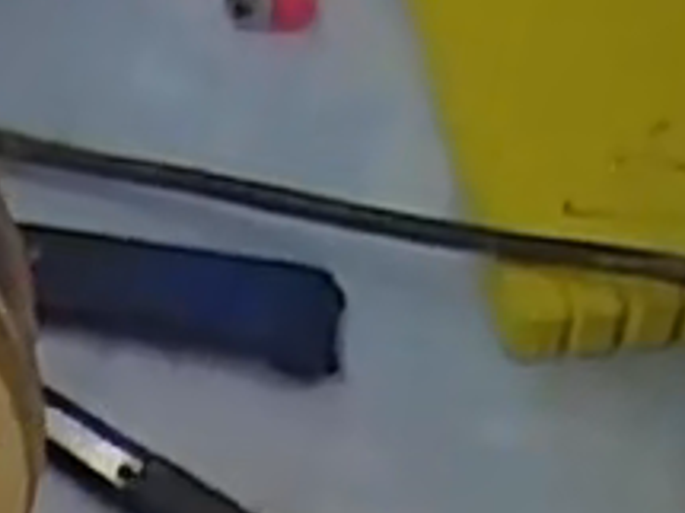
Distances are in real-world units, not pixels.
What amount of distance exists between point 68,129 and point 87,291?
0.131 feet

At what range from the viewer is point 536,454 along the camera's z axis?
37.8 centimetres

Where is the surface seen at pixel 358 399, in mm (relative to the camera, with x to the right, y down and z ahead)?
(3, 26, 378)

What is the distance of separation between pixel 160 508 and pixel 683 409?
0.337ft

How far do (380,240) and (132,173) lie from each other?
52 millimetres

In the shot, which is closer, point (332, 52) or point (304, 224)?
point (304, 224)

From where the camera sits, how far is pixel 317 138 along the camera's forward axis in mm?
413

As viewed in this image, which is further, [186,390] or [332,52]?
[332,52]

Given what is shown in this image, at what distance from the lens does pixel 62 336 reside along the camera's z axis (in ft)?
1.249

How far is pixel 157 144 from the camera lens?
16.09 inches

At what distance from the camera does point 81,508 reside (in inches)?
14.02

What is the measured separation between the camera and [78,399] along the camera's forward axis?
0.369 metres

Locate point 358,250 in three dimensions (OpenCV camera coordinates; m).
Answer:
(0.003, -0.001, 0.393)

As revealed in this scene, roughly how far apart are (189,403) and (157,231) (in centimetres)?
4.0

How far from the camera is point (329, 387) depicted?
37.8 cm

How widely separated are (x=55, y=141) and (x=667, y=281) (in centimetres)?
12.3

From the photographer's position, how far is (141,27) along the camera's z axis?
0.437 meters

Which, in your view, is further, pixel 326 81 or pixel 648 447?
pixel 326 81

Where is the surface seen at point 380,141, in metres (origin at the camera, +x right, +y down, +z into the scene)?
(0.008, -0.023, 0.415)

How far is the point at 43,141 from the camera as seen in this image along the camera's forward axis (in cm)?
40.5

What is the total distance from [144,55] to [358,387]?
95 millimetres
